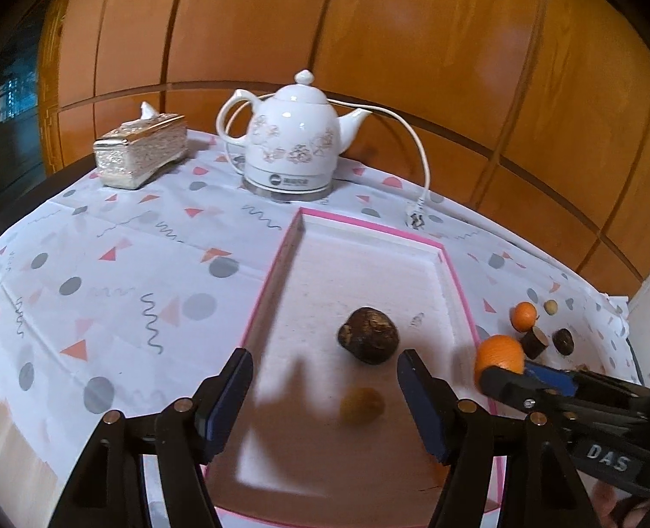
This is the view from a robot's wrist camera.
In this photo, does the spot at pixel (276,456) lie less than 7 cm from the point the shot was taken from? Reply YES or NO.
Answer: NO
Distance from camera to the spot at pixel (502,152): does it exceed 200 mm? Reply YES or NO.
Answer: YES
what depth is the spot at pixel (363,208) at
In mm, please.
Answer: Close to 408 mm.
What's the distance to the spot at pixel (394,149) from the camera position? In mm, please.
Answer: The spot at pixel (394,149) sits about 459 mm away.
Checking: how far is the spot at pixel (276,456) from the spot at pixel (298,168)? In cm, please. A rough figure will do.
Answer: Estimated: 34 cm.
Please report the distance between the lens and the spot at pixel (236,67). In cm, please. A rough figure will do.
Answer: The camera is 42 cm from the spot at pixel (236,67).
